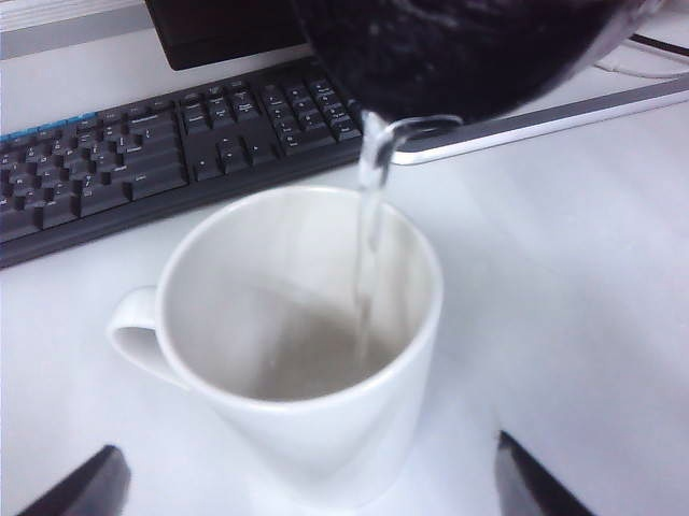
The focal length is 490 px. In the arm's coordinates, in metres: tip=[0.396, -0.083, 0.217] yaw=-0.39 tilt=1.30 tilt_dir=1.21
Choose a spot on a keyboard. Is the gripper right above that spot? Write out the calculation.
Keyboard: pixel (163, 140)
Spot straight below the gripper: below the picture
Error right in the picture ≈ -0.143 m
Error up in the picture ≈ 0.276 m
Picture right, in the arm's axes = (cos(yaw), sin(yaw)) = (cos(-0.39), sin(-0.39)) = (0.925, -0.380)
Picture up, in the arm's axes = (-sin(yaw), cos(yaw)) = (0.380, 0.925)
Move = error right · picture right + error up · picture up = -0.143 · (0.925, -0.380) + 0.276 · (0.380, 0.925) = (-0.027, 0.310) m
Goal = tip + move = (0.396, -0.083) + (-0.027, 0.310) = (0.369, 0.227) m
Distance to move = √((-0.027)² + 0.310²) = 0.311 m
Lined up (within 0.02 m)? 0.311 ≥ 0.02, so no
